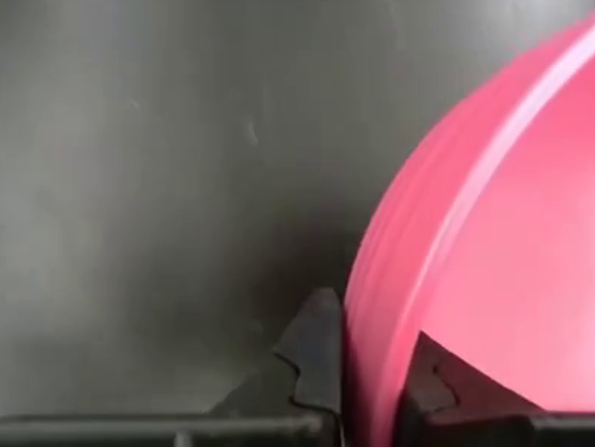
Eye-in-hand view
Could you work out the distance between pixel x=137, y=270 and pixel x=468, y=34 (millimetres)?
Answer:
189mm
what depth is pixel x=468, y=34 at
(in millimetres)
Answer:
239mm
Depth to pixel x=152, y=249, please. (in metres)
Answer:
0.180m
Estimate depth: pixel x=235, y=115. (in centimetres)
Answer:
19.6cm
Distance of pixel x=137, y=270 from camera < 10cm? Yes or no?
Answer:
No
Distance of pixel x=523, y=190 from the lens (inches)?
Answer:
4.8in
